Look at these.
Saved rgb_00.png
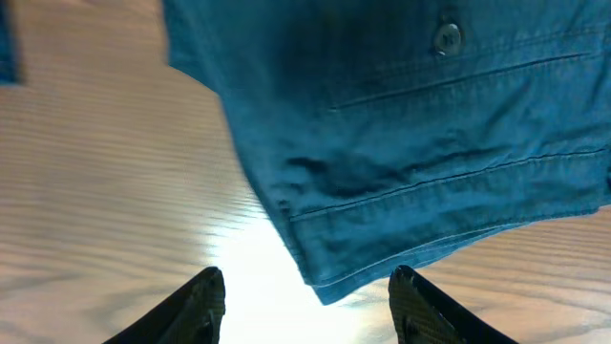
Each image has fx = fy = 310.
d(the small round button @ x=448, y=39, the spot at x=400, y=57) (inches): 1
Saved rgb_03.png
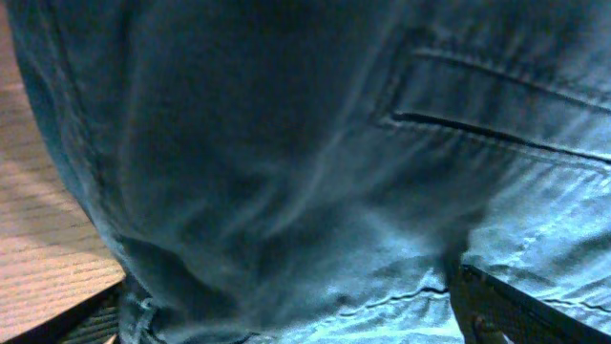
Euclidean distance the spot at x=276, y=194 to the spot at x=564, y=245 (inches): 4
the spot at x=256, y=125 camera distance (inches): 3
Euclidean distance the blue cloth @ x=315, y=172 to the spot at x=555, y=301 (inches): 5
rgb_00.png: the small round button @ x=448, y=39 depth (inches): 7
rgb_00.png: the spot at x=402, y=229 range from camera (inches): 8
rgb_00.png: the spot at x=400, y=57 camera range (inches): 7
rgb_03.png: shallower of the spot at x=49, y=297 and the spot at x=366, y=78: spot at x=366, y=78
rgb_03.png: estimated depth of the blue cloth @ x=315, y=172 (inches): 3
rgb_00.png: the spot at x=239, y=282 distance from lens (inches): 9
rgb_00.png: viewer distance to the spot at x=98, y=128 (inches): 8
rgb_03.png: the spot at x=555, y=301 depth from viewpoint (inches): 5
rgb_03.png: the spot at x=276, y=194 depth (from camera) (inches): 3
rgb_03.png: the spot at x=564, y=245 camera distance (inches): 4
